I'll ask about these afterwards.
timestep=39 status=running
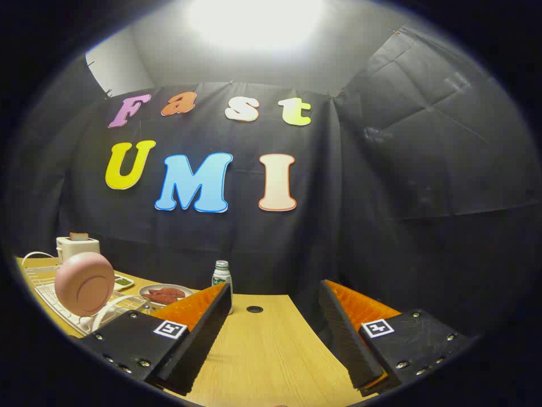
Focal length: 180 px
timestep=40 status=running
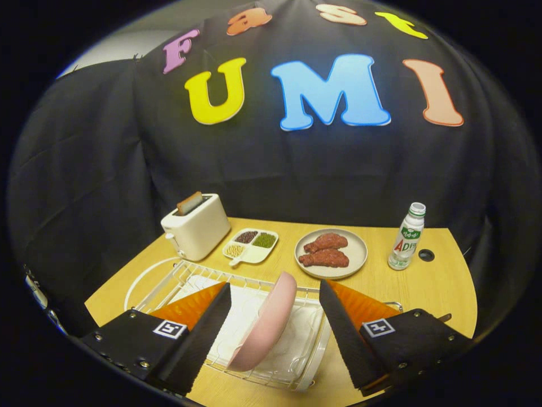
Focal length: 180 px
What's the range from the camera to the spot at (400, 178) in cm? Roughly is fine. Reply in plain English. Looking through the camera, the spot at (400, 178) is about 48 centimeters away.
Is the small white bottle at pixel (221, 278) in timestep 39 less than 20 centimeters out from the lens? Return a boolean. false
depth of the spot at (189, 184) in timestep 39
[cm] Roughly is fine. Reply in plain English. The camera's distance to the spot at (189, 184) in timestep 39 comes out to 77 centimeters.
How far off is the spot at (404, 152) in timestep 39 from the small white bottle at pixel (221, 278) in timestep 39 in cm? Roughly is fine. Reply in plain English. A string stretched from the small white bottle at pixel (221, 278) in timestep 39 to the spot at (404, 152) in timestep 39 would measure 75 centimeters.
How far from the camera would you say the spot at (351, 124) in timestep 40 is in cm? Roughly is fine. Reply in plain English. The depth of the spot at (351, 124) in timestep 40 is 48 centimeters.
